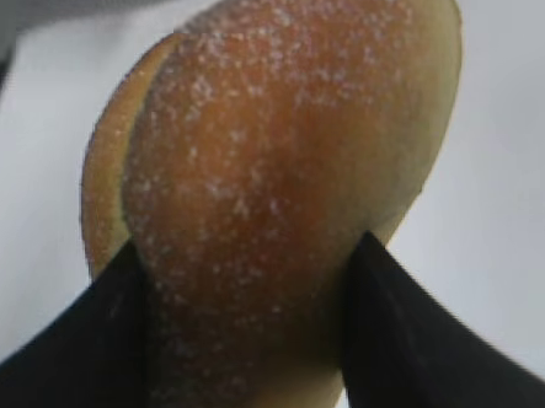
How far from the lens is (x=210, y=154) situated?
0.09m

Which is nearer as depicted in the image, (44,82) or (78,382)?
(78,382)

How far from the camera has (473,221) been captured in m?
0.29

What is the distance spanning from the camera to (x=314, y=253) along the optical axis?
100 millimetres

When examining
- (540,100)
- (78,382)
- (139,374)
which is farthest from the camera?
(540,100)

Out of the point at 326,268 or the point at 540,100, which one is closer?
the point at 326,268

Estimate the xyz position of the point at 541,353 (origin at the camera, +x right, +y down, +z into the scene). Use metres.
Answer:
(0.125, 0.069, 0.295)

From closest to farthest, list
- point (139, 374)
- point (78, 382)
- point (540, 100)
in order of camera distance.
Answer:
point (78, 382) < point (139, 374) < point (540, 100)

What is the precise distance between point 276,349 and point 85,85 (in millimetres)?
217

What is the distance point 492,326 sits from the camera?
29.5 centimetres

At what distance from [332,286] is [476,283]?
0.672 ft

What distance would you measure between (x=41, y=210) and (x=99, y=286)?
0.22 metres

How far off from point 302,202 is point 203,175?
17 mm

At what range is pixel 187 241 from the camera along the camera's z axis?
0.307ft

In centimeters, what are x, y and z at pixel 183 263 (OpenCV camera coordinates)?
(-1.4, 0.9, 9.5)

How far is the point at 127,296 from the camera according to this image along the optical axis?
0.302 ft

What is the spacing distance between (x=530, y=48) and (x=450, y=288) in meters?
0.12

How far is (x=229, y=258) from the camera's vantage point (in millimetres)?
94

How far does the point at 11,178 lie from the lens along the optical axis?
29.7 cm

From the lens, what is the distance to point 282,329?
0.10m

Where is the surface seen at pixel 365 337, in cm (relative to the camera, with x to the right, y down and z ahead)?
(1.5, 2.1, 10.0)

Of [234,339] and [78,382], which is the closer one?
[78,382]
